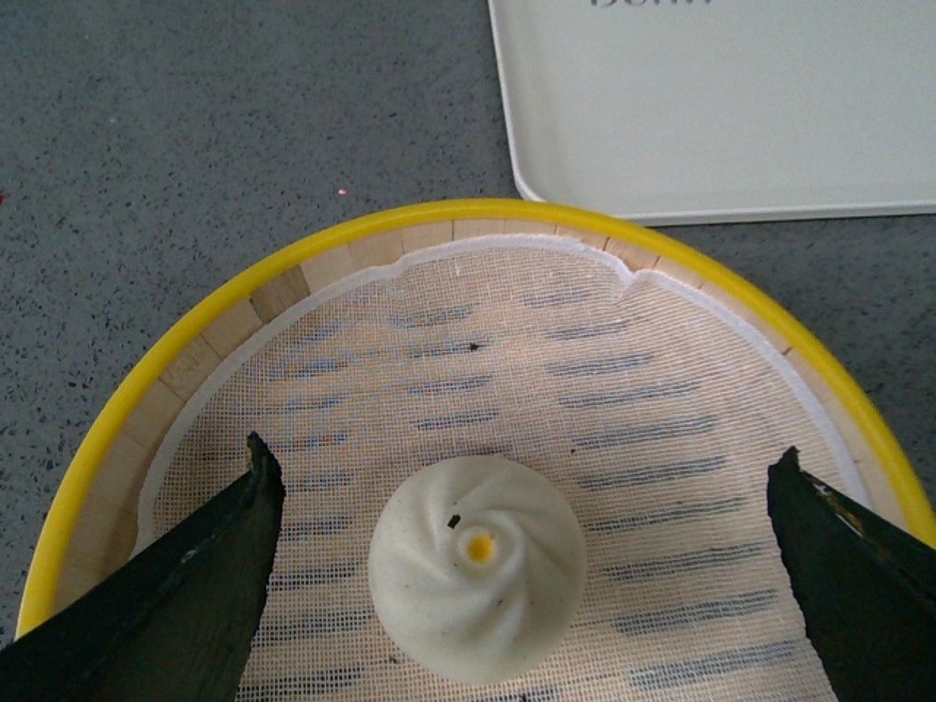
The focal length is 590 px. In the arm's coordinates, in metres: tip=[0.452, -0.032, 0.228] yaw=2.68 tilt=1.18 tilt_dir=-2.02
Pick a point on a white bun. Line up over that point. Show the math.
White bun: pixel (474, 569)
Going straight down, the gripper lands at: (505, 564)
Error right in the picture ~ -0.007 m
Error up in the picture ~ -0.001 m
Picture right, in the arm's axes = (cos(yaw), sin(yaw)) = (cos(2.68), sin(2.68)) = (-0.895, 0.445)
Picture up, in the arm's axes = (-sin(yaw), cos(yaw)) = (-0.445, -0.895)
Move = error right * picture right + error up * picture up = -0.007 * (-0.895, 0.445) + (-0.001) * (-0.445, -0.895) = (0.007, -0.002) m
Target = tip + move = (0.452, -0.032) + (0.007, -0.002) = (0.459, -0.034) m
Distance to move = sqrt(0.007**2 + (-0.002)**2) = 0.007 m
Lined up before the move (within 0.02 m)? 0.007 < 0.02, so yes
